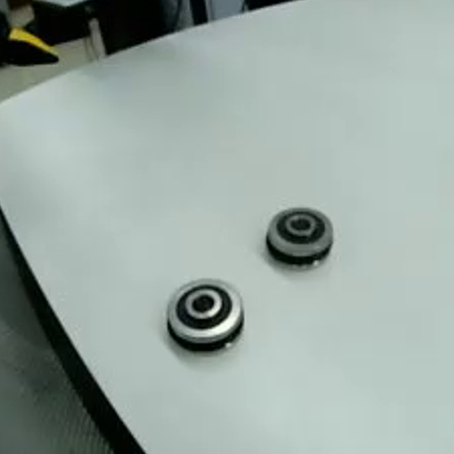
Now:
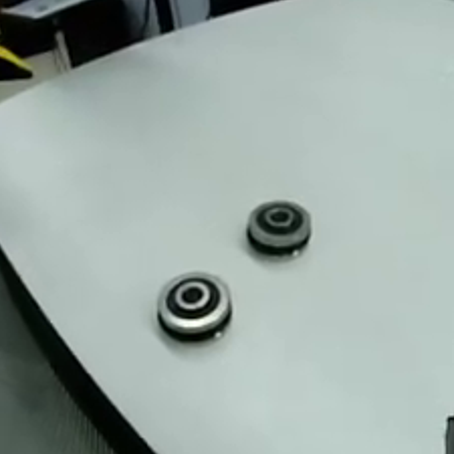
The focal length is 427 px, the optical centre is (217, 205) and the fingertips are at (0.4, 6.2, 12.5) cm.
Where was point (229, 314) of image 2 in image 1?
[241, 324]
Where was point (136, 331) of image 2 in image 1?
[144, 338]
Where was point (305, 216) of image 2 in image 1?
[327, 225]
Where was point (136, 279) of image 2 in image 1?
[150, 280]
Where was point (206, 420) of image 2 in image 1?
[211, 433]
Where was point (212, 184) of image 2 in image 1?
[236, 183]
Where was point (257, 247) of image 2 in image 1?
[276, 255]
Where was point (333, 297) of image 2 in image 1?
[352, 310]
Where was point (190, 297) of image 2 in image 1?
[201, 306]
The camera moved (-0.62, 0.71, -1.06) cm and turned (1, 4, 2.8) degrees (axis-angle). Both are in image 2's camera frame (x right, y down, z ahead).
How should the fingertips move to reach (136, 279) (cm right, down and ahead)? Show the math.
Same point in image 1: (150, 280)
Lens distortion: small
With the camera's turn undone = (150, 280) rotated by (-1, -4, -2.8) degrees = (123, 293)
Disparity in y = 293 − 279 = 14 px
Pixels from centre = 293 − 205 = 88 px
Depth = (focal length × move down − pixels from centre × move ahead) / disparity = (427 × 0.71 − 88 × (-1.06)) / 14 = (303.17 − (-93.28)) / 14 = 396.45 / 14 = 28.3 cm
Right of the camera ≈ -5.5 cm
Down from the camera ≈ 5.0 cm
From the fingertips = (right, down, depth) − fingertips = (-5.5, 5.0, 28.3) − (0.4, 6.2, 12.5) = (-5.9, -1.2, 15.8) cm
Is that point where the fingertips would close? no
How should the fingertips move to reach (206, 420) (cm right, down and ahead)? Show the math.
Same point in image 1: (211, 433)
Lens distortion: too large to triangulate
Depth ≈ 19.8 cm
Right of the camera ≈ -0.5 cm
Down from the camera ≈ 10.9 cm
From the fingertips = (right, down, depth) − fingertips = (-0.5, 10.9, 19.8) − (0.4, 6.2, 12.5) = (-0.9, 4.7, 7.3) cm
Is that point where the fingertips would close? no
